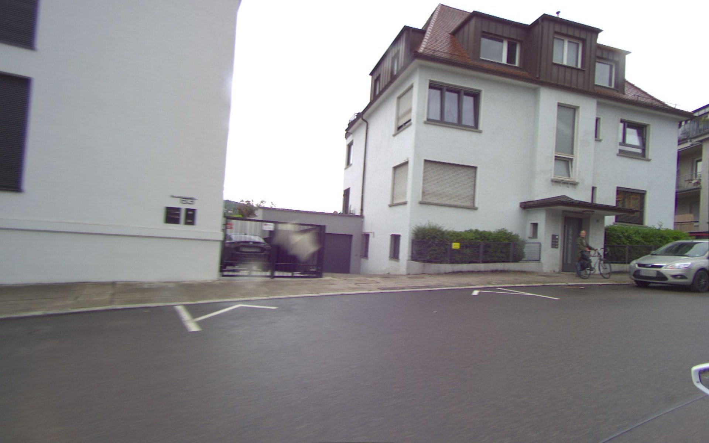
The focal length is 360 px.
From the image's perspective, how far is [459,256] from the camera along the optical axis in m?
13.4

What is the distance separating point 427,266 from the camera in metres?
12.8

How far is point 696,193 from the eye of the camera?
2298 centimetres

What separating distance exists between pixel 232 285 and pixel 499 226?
10.4m

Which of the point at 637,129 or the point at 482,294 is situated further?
the point at 637,129

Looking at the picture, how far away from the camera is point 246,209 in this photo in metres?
27.7

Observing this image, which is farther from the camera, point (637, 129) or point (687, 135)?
point (687, 135)

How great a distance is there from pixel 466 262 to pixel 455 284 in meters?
3.42

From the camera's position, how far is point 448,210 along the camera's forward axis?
46.8 ft

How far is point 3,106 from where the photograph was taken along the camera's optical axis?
7.57 meters

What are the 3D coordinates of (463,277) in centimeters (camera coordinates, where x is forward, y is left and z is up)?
(1111, -325, -157)

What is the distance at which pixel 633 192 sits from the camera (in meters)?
17.2

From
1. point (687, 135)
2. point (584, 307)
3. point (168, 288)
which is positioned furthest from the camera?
point (687, 135)

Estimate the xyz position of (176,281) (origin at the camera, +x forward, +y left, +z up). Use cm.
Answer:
(872, 434, -132)

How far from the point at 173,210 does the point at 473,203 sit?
10.8m

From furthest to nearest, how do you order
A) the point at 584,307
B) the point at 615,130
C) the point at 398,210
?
the point at 615,130 → the point at 398,210 → the point at 584,307

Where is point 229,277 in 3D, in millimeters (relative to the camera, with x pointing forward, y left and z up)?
(9359, 3299, -1331)

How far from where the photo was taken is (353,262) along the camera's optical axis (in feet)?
64.3

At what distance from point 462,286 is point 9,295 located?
9.57 meters

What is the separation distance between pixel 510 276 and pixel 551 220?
14.8 feet

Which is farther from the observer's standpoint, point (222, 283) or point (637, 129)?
point (637, 129)

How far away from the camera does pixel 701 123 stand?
79.4ft

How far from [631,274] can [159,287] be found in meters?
13.3
